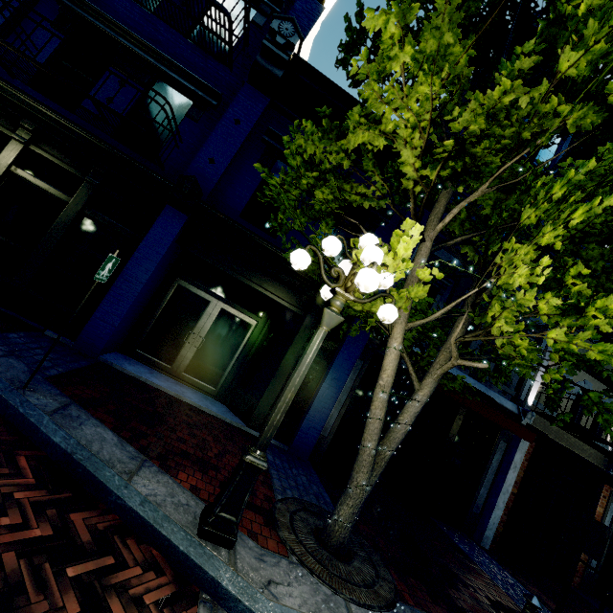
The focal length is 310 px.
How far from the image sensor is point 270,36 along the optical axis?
6875mm

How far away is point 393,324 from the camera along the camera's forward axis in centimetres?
438

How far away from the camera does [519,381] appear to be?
9039 millimetres

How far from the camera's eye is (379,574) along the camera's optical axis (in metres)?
4.04

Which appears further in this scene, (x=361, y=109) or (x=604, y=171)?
(x=604, y=171)

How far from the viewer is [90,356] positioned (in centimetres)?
614

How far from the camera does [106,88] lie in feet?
22.1

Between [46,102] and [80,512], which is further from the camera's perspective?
[46,102]

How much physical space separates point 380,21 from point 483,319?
3.25 meters

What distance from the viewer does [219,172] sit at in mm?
6977

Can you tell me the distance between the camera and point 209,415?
6.64 meters

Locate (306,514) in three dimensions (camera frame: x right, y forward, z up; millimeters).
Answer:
(7, 4555, -3096)

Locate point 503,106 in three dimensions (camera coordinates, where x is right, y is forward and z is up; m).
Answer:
(1.90, 2.96, 1.93)

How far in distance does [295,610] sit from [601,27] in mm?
5830

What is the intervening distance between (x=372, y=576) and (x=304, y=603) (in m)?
1.48

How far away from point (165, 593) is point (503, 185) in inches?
208

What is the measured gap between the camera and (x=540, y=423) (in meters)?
9.27

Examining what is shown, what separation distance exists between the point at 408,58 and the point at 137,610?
5173mm

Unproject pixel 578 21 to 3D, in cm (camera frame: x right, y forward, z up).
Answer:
(226, 254, 236)

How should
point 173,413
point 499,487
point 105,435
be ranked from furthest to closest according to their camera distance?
point 499,487, point 173,413, point 105,435

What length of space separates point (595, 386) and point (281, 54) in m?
13.2

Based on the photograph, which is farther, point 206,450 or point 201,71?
point 201,71

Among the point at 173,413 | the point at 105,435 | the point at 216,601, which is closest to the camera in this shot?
the point at 216,601
